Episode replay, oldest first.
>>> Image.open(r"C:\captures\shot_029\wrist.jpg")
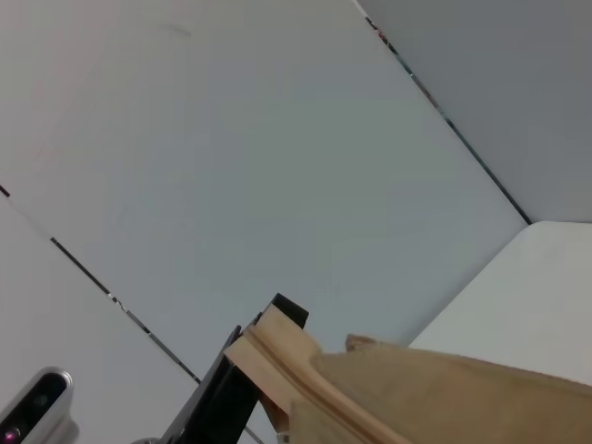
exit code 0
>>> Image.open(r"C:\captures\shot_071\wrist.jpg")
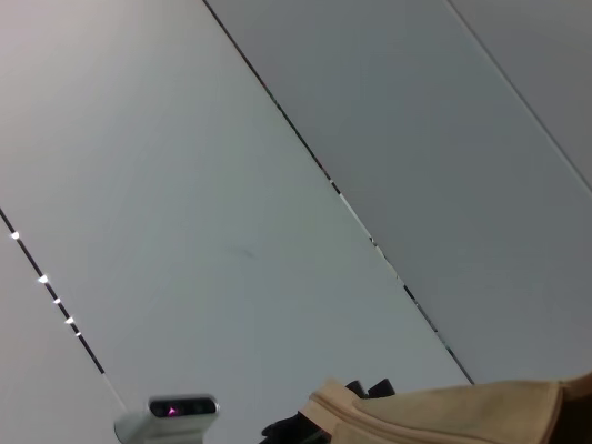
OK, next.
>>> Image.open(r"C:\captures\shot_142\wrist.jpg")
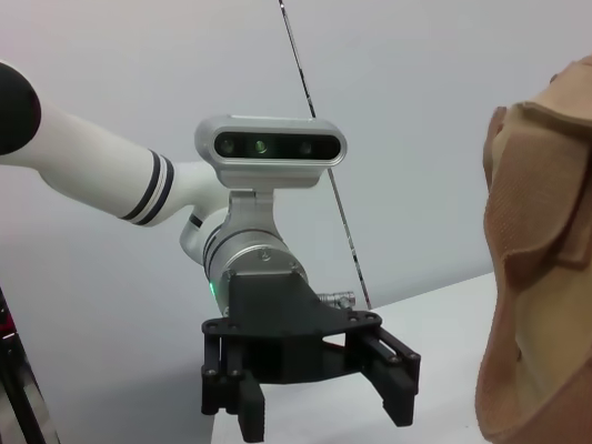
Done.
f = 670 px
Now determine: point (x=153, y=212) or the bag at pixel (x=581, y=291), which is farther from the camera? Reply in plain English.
As for point (x=153, y=212) and the bag at pixel (x=581, y=291), the farther away is point (x=153, y=212).
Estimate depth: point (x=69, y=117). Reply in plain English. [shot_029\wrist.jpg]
The depth of point (x=69, y=117) is 686 millimetres.
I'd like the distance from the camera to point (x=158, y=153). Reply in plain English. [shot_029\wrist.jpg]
The distance between the camera and point (x=158, y=153) comes out to 708 millimetres.
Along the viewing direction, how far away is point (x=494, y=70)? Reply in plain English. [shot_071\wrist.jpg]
Point (x=494, y=70) appears at a camera distance of 615 millimetres.
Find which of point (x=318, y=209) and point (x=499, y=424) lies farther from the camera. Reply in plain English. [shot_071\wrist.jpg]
Between point (x=318, y=209) and point (x=499, y=424), the object deeper in the scene is point (x=318, y=209).
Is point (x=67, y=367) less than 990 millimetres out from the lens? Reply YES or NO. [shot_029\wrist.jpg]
YES
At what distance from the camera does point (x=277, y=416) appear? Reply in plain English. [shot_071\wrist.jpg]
In camera coordinates, point (x=277, y=416) has a depth of 886 millimetres.
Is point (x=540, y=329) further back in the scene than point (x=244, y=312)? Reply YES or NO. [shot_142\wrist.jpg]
NO
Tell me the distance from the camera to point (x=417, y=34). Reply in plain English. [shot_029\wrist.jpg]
The estimated depth of point (x=417, y=34) from the camera is 687 millimetres.
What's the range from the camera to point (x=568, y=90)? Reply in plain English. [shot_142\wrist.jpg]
Seen from the camera, point (x=568, y=90) lies at a depth of 333 millimetres.
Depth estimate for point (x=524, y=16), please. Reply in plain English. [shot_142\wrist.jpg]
Measured from the camera, point (x=524, y=16) is 802 millimetres away.
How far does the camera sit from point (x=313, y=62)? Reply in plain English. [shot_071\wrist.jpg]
Point (x=313, y=62) lies at roughly 869 millimetres from the camera.
